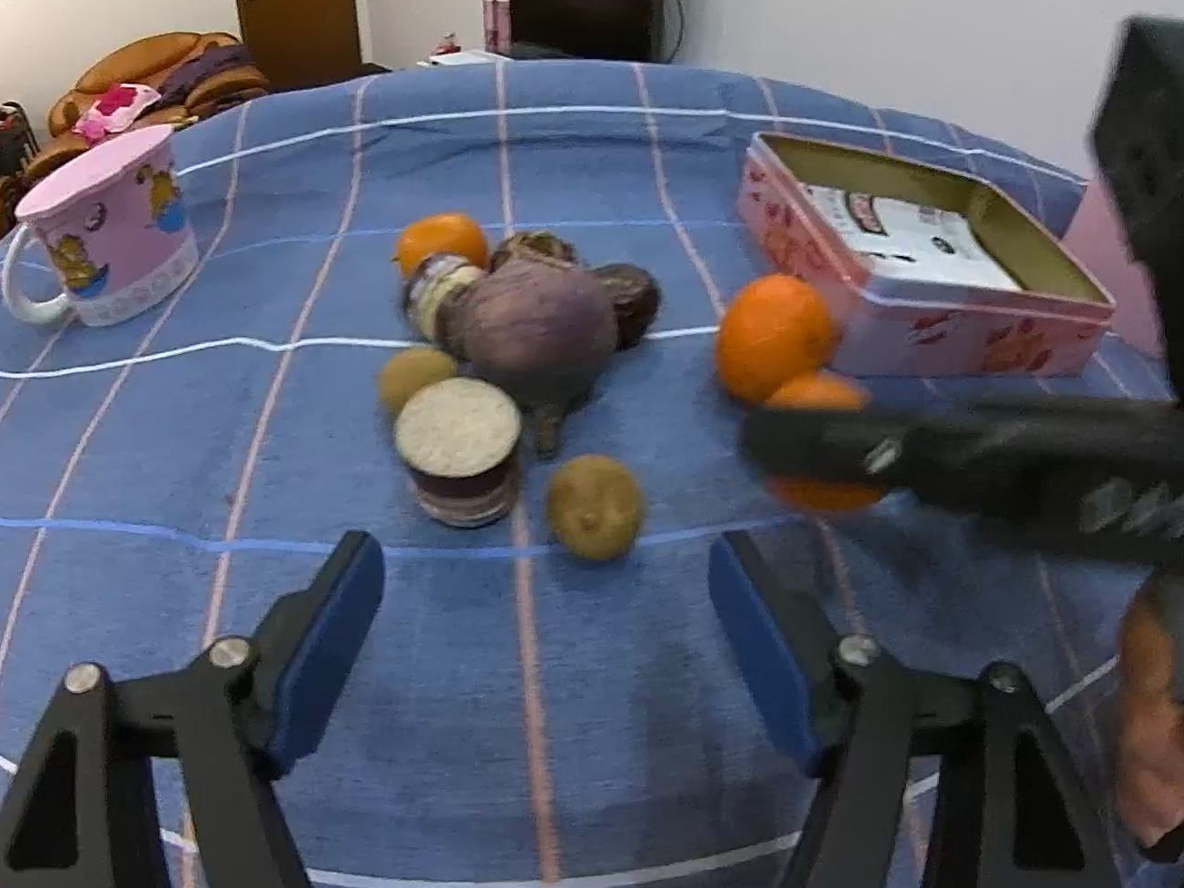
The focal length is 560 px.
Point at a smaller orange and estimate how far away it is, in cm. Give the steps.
Location: (442, 232)
Opposite edges: (395, 249), (486, 237)
Span in the image = √((486 - 395)² + (249 - 237)²) = 92 px
Actual span ≈ 3.9 cm
Depth = focal length × actual span / span in the image = 560 × 3.9 / 92 = 23.7 cm
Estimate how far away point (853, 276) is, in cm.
18.3
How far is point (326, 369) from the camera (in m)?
0.20
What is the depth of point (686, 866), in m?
0.09
